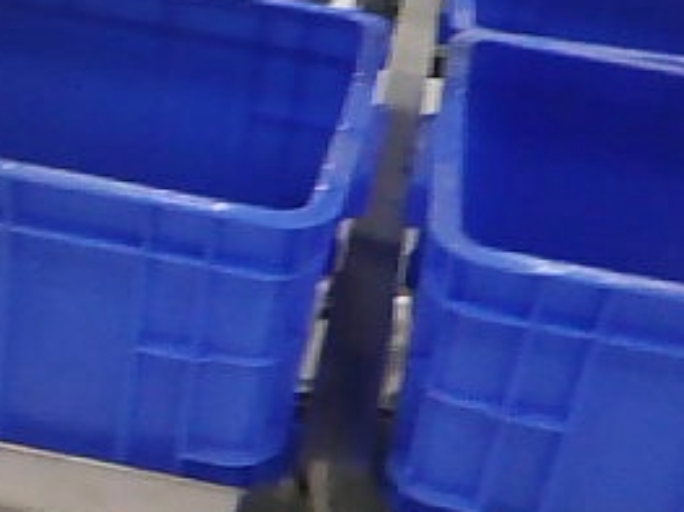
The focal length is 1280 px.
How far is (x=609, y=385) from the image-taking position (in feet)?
1.886

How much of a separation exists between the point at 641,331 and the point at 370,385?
0.632 ft

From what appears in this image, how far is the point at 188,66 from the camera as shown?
0.844m

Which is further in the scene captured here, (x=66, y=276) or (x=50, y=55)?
(x=50, y=55)

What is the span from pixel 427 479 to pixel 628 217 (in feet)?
1.059

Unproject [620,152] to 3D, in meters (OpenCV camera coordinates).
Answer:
(0.182, -0.068, 0.847)

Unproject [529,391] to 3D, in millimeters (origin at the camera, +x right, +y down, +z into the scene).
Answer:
(84, 61, 581)

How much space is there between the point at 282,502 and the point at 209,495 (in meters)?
0.517

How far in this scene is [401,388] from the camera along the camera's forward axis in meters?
0.630

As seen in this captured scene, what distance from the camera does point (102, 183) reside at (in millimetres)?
555

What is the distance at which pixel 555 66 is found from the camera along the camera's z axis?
0.821 metres

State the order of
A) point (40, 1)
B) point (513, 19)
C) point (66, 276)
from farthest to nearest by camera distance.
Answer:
point (513, 19), point (40, 1), point (66, 276)

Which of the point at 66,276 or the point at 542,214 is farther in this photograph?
the point at 542,214

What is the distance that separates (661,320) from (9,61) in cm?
49.3

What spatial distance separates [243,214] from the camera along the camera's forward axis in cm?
55.0

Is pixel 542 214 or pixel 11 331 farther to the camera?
pixel 542 214

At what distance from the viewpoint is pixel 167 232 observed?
55.9 centimetres

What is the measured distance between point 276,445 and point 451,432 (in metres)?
0.087

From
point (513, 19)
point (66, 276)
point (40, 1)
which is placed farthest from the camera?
point (513, 19)

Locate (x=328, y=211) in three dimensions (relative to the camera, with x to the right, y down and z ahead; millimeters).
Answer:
(-6, -20, 565)

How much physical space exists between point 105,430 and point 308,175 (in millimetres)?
300

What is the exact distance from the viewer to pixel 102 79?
85.1cm

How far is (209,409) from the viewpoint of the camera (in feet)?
1.978
